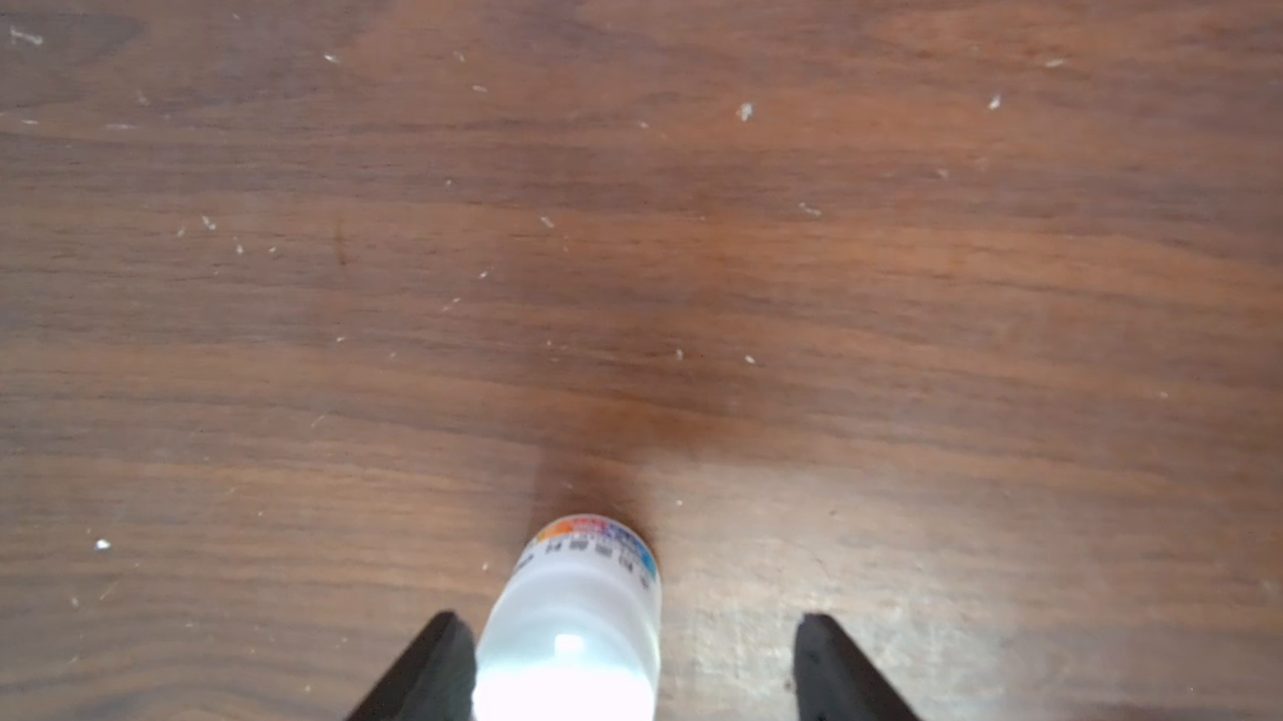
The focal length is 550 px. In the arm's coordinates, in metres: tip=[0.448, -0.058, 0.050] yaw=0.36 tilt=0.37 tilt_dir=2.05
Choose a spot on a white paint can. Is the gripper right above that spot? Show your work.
White paint can: at (570, 636)
Where the gripper would land: (632, 543)
Gap right in the image ≈ -0.011 m
Gap up in the image ≈ -0.006 m
Image right, in the arm's axes = (cos(yaw), sin(yaw)) = (cos(0.36), sin(0.36)) = (0.936, 0.352)
Image up, in the arm's axes = (-sin(yaw), cos(yaw)) = (-0.352, 0.936)
Move = gap right × image right + gap up × image up = -0.011 × (0.936, 0.352) + (-0.006) × (-0.352, 0.936) = (-0.008, -0.009) m
New position = tip + move = (0.448, -0.058) + (-0.008, -0.009) = (0.440, -0.067) m
Distance to move = √((-0.008)² + (-0.009)²) = 0.012 m
Lined up (within 0.02 m)? 0.012 < 0.02, so yes
